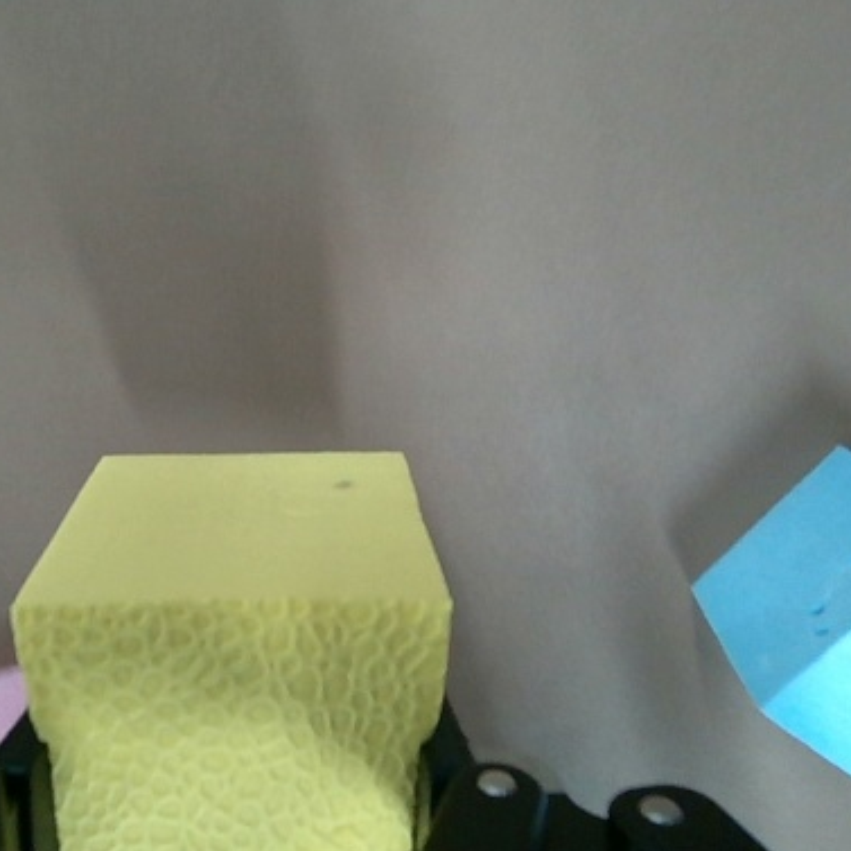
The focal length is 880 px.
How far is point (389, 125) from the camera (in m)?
0.236
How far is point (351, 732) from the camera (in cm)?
12.5
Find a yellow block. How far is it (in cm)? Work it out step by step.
Position in the image: (233, 619)
Edge pixels: (30, 694), (441, 694)
Apparent size = 441 - 30 = 411 px
Physical size ≈ 5.8 cm
Distance from the camera = focal length * physical size / apparent size = 880 * 5.8 / 411 = 12.4 cm
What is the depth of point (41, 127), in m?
0.248
